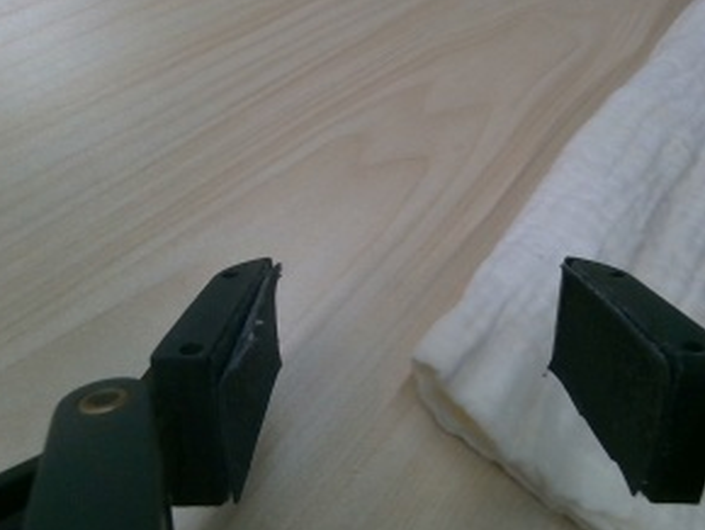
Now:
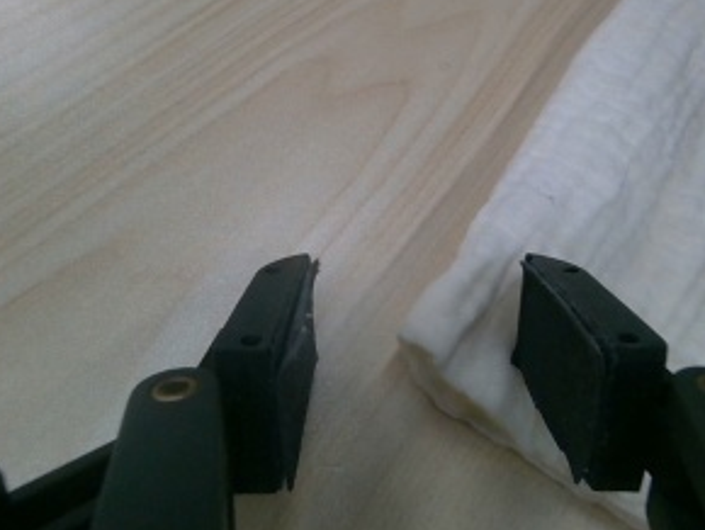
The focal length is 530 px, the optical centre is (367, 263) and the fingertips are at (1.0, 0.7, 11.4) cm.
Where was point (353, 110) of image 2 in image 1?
[381, 179]
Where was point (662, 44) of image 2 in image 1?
[637, 140]
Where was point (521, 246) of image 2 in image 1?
[515, 291]
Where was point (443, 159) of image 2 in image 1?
[454, 224]
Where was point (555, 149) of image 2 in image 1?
[546, 219]
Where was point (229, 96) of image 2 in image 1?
[280, 161]
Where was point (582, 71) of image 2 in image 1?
[570, 158]
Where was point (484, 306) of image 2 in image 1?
[484, 336]
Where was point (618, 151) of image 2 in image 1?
[598, 224]
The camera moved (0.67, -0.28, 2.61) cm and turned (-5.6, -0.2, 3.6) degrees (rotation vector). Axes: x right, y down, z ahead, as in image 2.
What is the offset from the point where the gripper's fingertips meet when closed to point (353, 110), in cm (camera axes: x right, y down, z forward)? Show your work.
In image 1: (381, 179)
Lens distortion: small
With the camera's turn undone = (381, 179) rotated by (5.6, 0.2, -3.6) degrees = (376, 124)
Parallax in x = 376 - 353 = 23 px
Pixels from centre = 376 - 367 = 9 px
Depth = (focal length · move right - pixels from centre · move ahead) / parallax = (530 · 0.67 - 9 · 2.61) / 23 = (355.1 - 23.49) / 23 = 331.61 / 23 = 14.4 cm
Right of the camera = (x - centre x) · depth / focal length = (353 - 367) · 14.4 / 530 = -0.4 cm
Down from the camera = (y - centre y) · depth / focal length = (110 - 263) · 14.4 / 530 = -4.2 cm
Offset = (right, down, depth) - fingertips = (-0.4, -4.2, 14.4) - (1.0, 0.7, 11.4) = (-1.4, -4.9, 3.0) cm
If I closed now, would that point be between the fingertips? no
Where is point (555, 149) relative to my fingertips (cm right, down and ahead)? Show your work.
In image 1: (546, 219)
Lens distortion: small
With the camera's turn undone = (546, 219) rotated by (5.6, 0.2, -3.6) degrees = (546, 155)
Parallax in x = 546 - 555 = -9 px, too small to triangulate
Estimated depth ≈ 14.0 cm
Right of the camera = (x - centre x) · depth / focal length = (555 - 367) · 14.0 / 530 = 5.0 cm
Down from the camera = (y - centre y) · depth / focal length = (149 - 263) · 14.0 / 530 = -3.0 cm
Offset = (right, down, depth) - fingertips = (5.0, -3.0, 14.0) - (1.0, 0.7, 11.4) = (4.0, -3.7, 2.6) cm
If I closed now, would that point be between the fingertips? no
